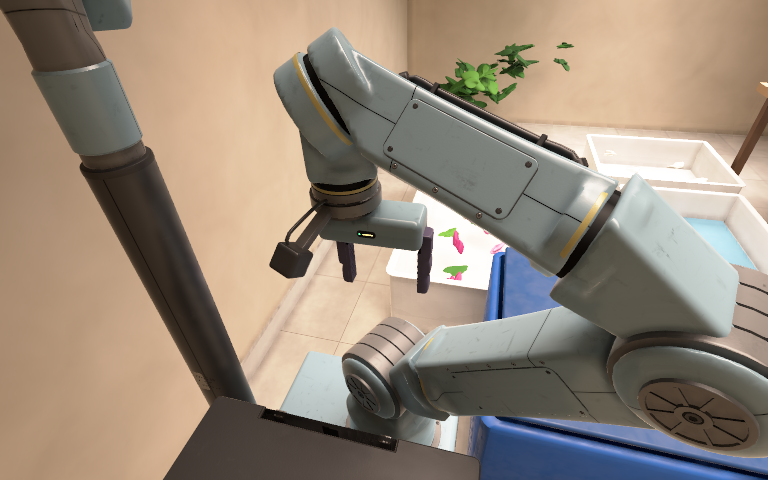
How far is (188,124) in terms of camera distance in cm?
131.1

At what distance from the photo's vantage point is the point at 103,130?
0.942 ft

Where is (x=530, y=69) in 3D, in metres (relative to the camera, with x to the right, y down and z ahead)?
(1.447, -1.684, 3.948)

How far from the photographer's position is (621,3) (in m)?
3.46

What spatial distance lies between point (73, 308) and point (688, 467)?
1506 mm

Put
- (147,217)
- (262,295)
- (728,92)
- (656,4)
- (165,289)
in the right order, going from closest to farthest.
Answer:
(147,217)
(165,289)
(262,295)
(656,4)
(728,92)

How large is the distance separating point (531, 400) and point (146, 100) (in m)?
1.25

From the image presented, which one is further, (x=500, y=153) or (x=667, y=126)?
(x=667, y=126)

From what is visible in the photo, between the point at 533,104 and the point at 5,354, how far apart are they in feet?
14.29

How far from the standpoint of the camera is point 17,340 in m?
0.89

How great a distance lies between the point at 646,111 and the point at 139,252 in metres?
4.68

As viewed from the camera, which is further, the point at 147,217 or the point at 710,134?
the point at 710,134

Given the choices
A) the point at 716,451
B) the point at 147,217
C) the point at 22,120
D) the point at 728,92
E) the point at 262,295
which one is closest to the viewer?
the point at 716,451

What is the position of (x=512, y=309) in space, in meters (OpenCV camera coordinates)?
(0.398, 0.215, 1.239)

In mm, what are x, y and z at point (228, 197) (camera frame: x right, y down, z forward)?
(-608, -166, 1563)

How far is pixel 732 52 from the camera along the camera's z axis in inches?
136.29

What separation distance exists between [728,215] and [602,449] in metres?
2.53

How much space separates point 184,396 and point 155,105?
101.0cm

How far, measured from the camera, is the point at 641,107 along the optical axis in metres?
3.89

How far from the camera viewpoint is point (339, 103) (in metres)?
0.29

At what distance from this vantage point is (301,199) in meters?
2.19

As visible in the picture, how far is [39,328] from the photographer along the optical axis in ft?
3.07

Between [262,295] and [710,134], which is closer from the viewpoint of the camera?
[262,295]
